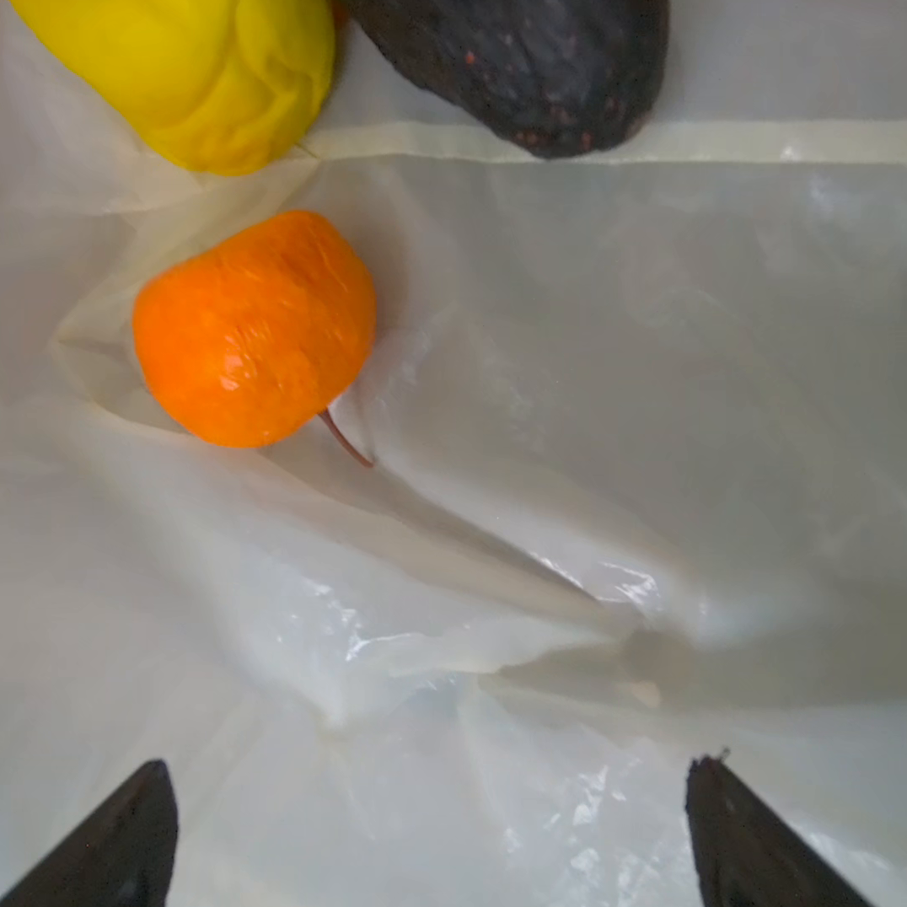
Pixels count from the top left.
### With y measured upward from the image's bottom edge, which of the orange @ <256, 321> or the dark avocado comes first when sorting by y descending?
the dark avocado

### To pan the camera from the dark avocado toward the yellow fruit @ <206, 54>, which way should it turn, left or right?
left

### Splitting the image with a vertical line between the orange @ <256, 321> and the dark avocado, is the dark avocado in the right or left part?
right

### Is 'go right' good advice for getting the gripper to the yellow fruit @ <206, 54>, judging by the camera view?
no

